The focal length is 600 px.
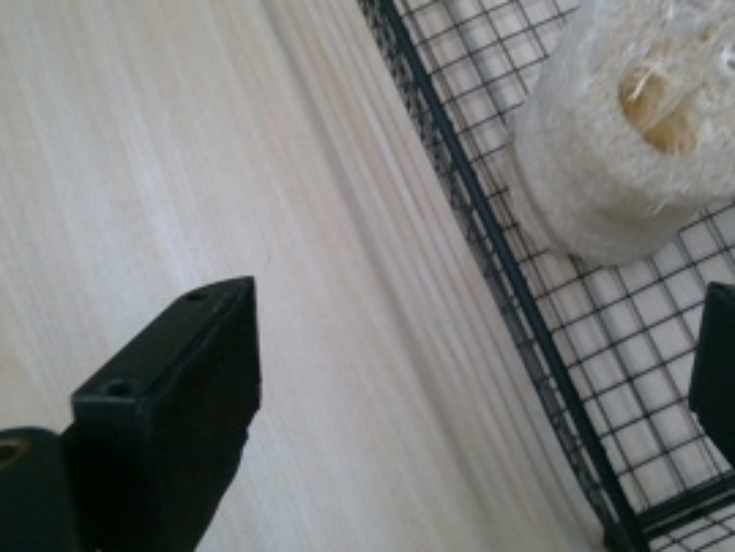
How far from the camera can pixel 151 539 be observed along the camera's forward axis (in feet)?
0.23

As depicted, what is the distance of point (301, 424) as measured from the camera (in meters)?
0.21

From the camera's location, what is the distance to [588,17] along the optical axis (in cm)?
12.9

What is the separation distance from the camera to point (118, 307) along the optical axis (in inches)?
8.89

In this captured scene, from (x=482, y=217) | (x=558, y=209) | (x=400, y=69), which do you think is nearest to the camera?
(x=482, y=217)

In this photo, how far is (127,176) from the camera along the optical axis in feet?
0.77

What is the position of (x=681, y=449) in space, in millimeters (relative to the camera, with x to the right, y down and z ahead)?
(105, 58, 191)

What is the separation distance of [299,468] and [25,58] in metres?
0.20

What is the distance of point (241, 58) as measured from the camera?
0.23 m

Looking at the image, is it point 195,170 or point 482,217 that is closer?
point 482,217

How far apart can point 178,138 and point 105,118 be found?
3.1cm

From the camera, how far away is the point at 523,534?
0.19 metres

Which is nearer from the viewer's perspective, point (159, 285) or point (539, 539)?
point (539, 539)

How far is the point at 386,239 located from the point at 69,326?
4.76 inches

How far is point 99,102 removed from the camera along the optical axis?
0.787 feet

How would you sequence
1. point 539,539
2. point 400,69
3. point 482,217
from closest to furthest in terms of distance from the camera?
point 482,217 → point 539,539 → point 400,69

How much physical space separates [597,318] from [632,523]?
3.62 inches

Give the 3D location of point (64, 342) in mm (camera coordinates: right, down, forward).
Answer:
(-110, 24, 227)

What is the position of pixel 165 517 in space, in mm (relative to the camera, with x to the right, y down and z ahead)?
(-23, 27, 70)

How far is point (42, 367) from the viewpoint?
0.743 feet
